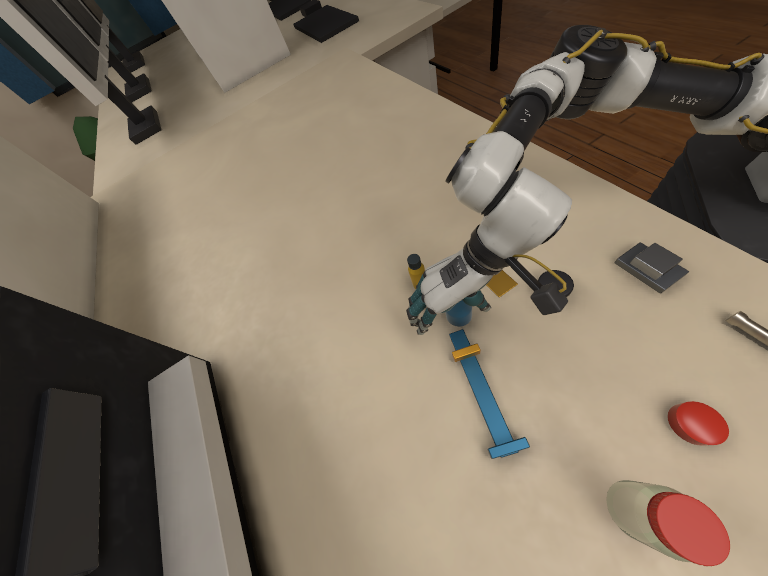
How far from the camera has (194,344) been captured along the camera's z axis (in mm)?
729

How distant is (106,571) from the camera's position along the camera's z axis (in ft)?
1.00

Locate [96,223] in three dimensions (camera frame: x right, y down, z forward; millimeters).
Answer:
(-1140, -256, 1146)

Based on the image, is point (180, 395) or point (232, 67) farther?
point (232, 67)

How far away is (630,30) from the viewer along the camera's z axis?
2.49 meters

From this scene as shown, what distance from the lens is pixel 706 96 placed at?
438mm

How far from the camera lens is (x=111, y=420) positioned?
403 millimetres

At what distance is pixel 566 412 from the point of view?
46.9 cm

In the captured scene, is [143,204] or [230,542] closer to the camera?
[230,542]

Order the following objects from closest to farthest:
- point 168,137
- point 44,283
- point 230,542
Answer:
point 230,542
point 44,283
point 168,137

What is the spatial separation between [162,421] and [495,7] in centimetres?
333.6

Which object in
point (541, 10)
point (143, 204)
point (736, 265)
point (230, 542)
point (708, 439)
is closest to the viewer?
point (230, 542)

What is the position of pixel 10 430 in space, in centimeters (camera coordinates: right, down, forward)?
(-39.3, 15.0, 30.5)

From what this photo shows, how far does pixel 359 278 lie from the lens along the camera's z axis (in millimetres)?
703

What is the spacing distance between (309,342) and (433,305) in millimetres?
346

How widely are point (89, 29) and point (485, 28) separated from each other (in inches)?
135.04

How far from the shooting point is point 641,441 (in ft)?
1.41

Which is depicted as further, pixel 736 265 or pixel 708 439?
pixel 736 265

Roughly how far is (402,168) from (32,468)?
888 mm

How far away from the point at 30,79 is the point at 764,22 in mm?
5833

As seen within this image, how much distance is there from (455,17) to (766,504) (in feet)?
15.35

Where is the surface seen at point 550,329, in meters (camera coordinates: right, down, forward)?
(0.309, 0.077, 0.537)

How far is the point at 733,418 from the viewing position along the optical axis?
0.42 m
